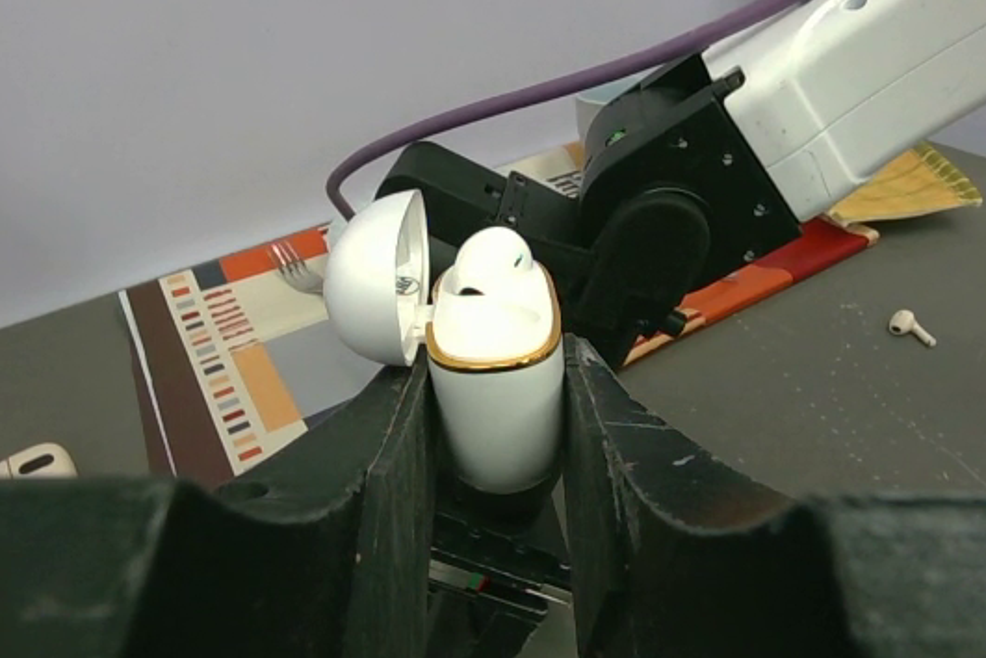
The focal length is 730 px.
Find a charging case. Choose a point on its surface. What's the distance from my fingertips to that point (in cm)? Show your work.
Where the fingertips would meet: pixel (500, 355), depth ~ 14.9 cm
Charging case: pixel (489, 329), depth ~ 11.6 cm
Forward = object depth - fingertip depth = 11.6 - 14.9 = -3.3 cm
Right of the fingertips ~ -0.2 cm
Down from the fingertips ~ -0.8 cm
Distance = sqrt(forward**2 + right**2 + down**2) = sqrt((-3.3)**2 + (-0.2)**2 + (-0.8)**2) = 3.4 cm
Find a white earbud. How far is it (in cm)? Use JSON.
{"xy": [901, 324], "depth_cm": 50.1}
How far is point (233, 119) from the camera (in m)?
0.666
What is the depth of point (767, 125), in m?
0.219
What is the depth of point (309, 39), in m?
0.673
